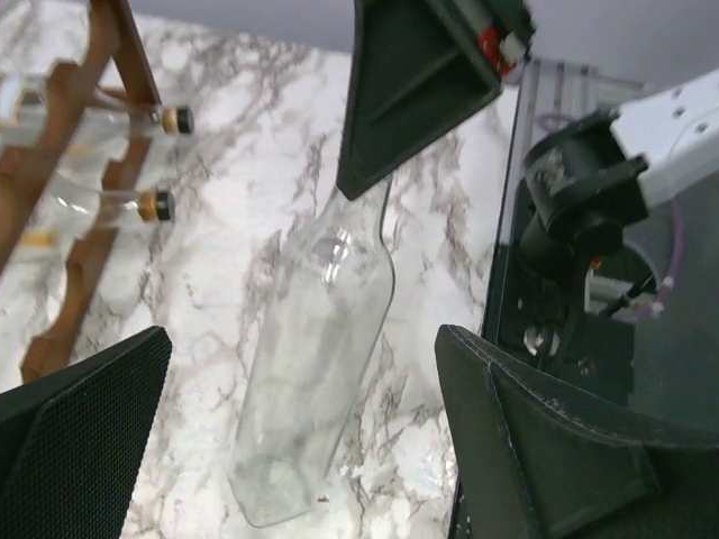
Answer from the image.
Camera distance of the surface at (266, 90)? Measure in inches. 23.2 inches
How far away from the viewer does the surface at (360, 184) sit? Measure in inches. 9.0 inches
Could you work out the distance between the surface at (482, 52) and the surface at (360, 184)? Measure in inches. 2.9 inches
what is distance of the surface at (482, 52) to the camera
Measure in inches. 7.6 inches
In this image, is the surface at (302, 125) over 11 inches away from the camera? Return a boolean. true
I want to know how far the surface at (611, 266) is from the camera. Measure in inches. 18.8 inches
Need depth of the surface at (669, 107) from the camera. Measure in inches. 13.6 inches
